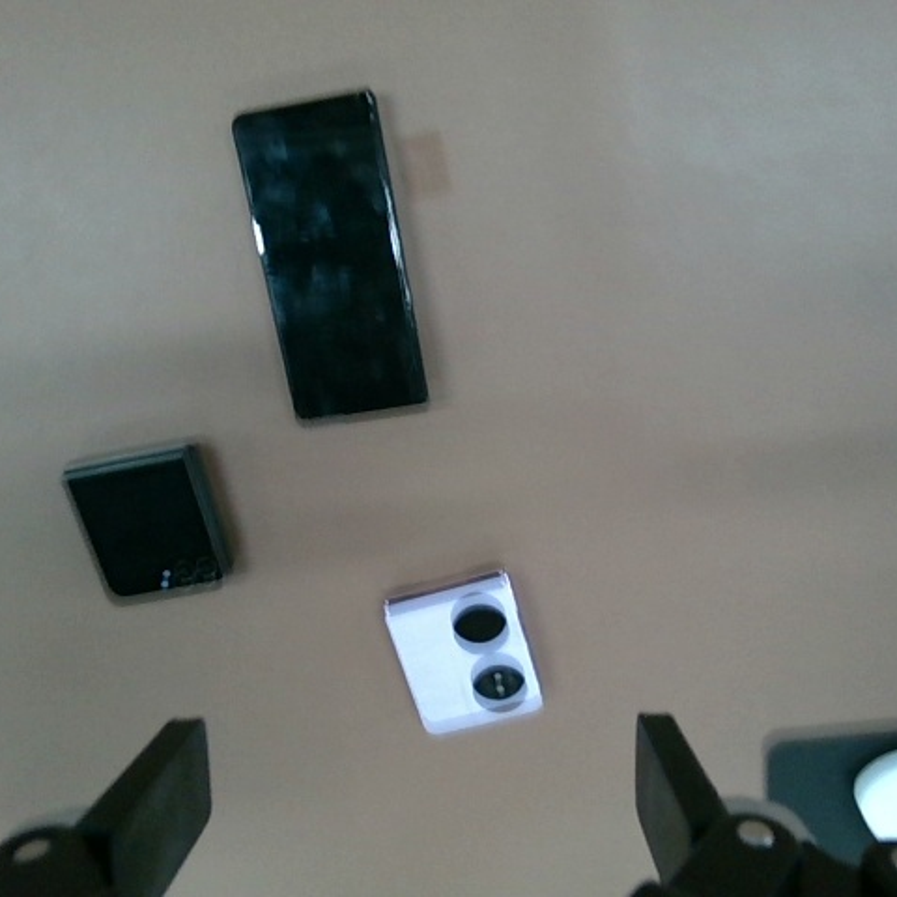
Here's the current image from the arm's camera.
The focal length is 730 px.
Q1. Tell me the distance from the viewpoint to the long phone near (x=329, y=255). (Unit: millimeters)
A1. 372

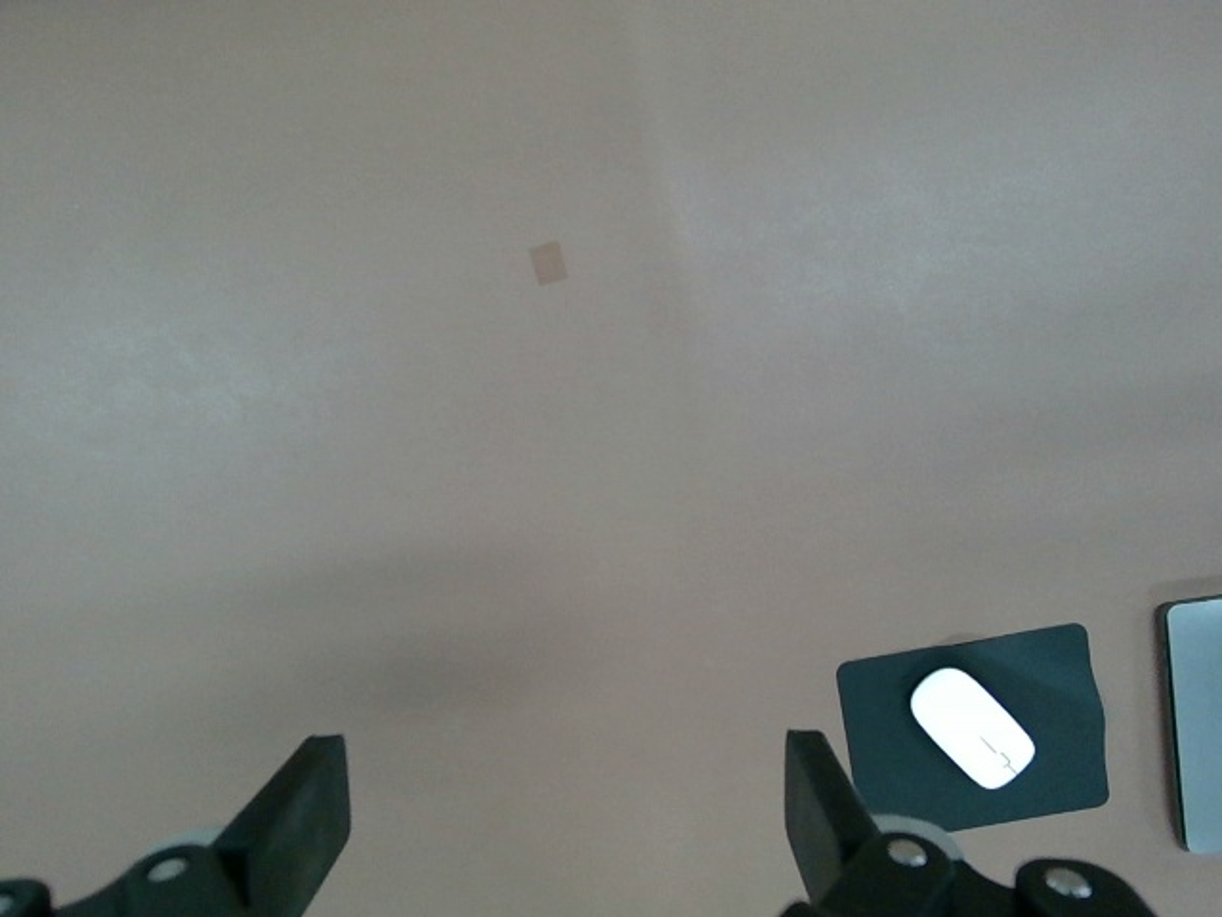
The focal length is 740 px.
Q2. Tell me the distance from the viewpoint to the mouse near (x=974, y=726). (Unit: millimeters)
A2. 589

